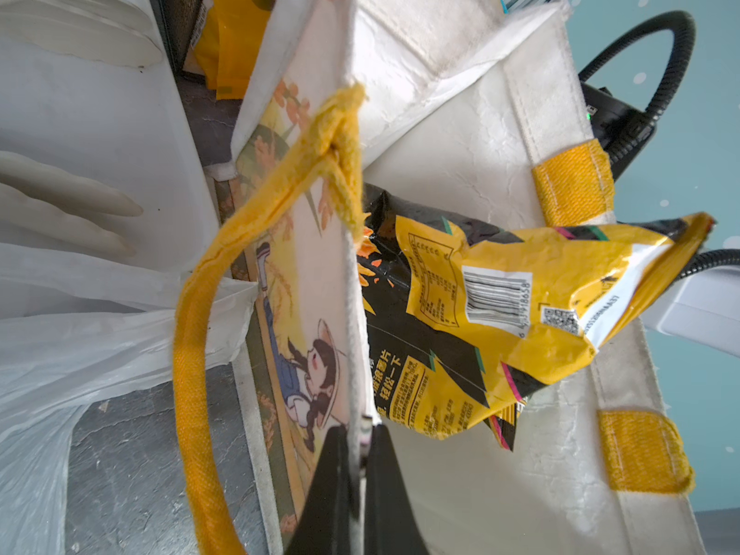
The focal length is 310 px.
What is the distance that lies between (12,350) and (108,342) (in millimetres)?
37

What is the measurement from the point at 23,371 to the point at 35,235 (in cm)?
7.5

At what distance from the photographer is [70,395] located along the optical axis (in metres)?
0.16

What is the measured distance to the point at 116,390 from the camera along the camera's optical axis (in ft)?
0.58

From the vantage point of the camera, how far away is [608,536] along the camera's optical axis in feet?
0.60

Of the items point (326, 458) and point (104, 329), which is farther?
point (104, 329)

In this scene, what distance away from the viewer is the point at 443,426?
0.589 feet

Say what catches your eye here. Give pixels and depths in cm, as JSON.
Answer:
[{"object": "yellow packet", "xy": [507, 288], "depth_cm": 14.0}]

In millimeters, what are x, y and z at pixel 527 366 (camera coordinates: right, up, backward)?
(72, -38, -148)

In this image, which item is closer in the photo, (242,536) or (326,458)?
(326,458)

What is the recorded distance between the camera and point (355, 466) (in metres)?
0.08

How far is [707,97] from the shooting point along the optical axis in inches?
18.10

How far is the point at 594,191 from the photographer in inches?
6.54

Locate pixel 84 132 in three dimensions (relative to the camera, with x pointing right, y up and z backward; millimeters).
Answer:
(-194, 92, -198)

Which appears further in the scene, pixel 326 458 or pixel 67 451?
pixel 67 451

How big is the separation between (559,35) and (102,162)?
0.921 feet

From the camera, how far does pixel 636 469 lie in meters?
0.18

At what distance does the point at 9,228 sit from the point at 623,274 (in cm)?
30.6
